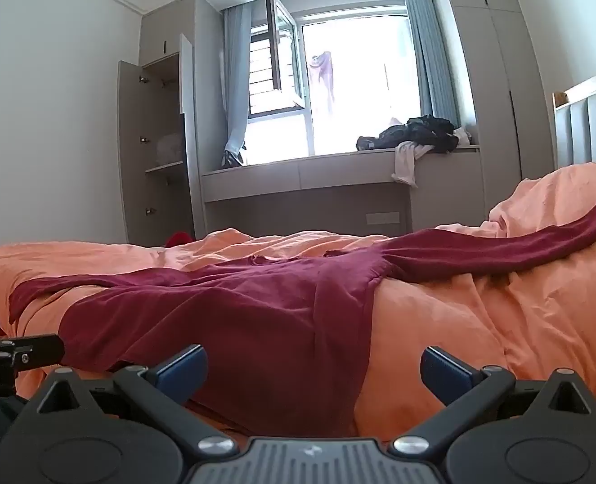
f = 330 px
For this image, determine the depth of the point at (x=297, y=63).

2.51 meters

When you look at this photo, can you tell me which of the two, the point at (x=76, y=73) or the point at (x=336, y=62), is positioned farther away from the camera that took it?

the point at (x=336, y=62)

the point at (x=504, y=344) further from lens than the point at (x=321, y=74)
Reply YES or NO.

NO

